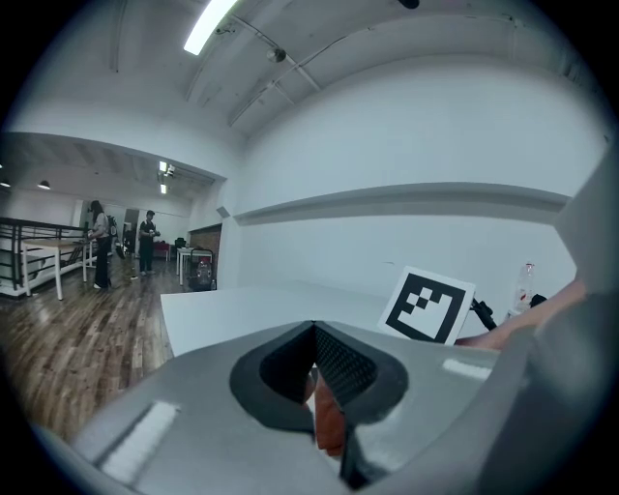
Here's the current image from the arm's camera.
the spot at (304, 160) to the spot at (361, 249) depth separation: 22.0 cm
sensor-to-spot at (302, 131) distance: 132.1 cm
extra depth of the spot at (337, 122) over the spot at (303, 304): 38.2 cm
